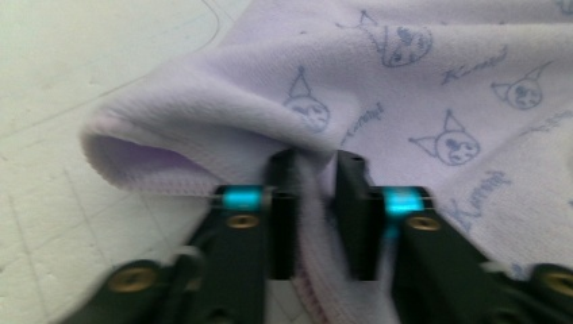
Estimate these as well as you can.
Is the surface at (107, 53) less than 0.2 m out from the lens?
Yes
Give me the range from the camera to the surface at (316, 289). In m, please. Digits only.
0.082
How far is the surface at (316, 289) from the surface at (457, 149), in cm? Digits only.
8.5
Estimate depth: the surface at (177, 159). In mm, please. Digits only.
99
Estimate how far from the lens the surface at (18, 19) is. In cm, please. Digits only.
16.3
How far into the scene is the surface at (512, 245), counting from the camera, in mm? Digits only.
92
